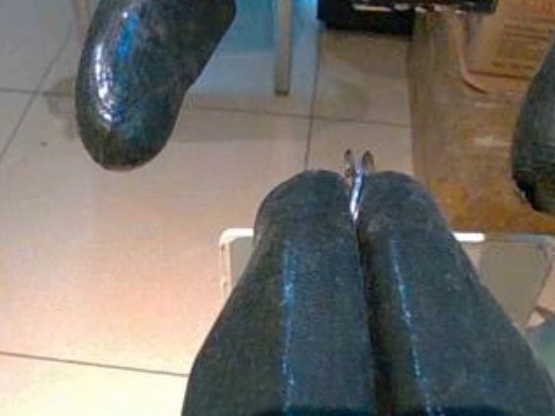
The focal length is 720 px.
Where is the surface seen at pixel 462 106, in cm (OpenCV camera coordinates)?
(24.5, -13.5, 93.6)

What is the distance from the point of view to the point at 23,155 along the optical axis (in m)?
1.141

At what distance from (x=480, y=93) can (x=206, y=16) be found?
2.691 ft

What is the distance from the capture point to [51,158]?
114.1 centimetres

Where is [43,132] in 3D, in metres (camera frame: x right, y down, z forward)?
(-0.388, -0.125, 1.174)

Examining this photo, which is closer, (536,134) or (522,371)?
(522,371)

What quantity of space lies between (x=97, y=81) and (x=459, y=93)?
867 millimetres

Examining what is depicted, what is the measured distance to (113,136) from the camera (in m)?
0.122

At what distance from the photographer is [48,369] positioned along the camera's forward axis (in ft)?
3.109

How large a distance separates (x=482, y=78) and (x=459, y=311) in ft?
2.913

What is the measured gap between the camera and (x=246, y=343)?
2.46 inches

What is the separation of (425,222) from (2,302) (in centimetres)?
100.5

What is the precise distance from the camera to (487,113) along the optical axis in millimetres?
934

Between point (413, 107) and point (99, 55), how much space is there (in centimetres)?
117.5

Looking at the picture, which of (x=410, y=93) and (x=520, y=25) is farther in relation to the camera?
(x=410, y=93)

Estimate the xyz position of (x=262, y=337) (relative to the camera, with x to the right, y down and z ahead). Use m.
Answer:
(-0.001, 0.011, 0.063)

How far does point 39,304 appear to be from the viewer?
3.267 feet

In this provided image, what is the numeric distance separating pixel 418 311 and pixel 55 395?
0.940 metres

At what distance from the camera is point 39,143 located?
1160 mm

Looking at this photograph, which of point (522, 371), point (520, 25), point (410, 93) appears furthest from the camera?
point (410, 93)

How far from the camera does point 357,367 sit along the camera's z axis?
64 millimetres

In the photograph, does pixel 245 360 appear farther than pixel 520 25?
No

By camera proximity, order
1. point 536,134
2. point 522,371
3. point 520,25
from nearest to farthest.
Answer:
point 522,371
point 536,134
point 520,25
